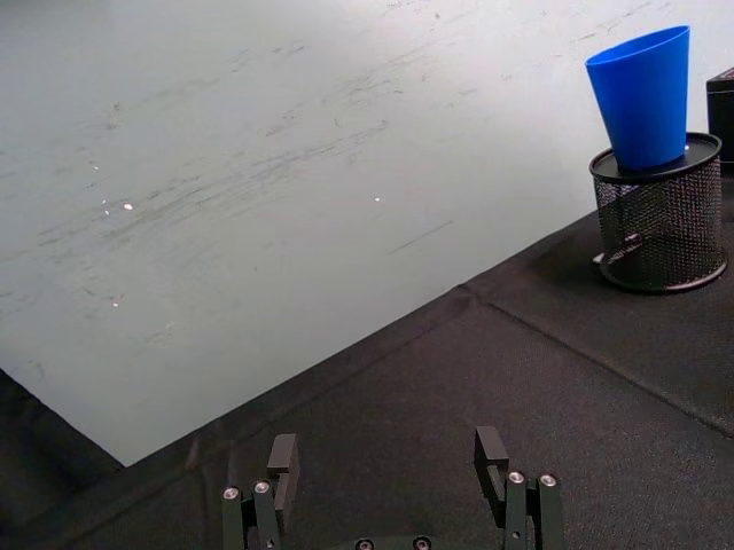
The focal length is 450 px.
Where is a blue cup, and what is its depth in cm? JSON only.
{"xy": [638, 77], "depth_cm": 29.1}
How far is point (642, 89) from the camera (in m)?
0.294
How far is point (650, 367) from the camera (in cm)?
28.7
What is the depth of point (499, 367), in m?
0.340
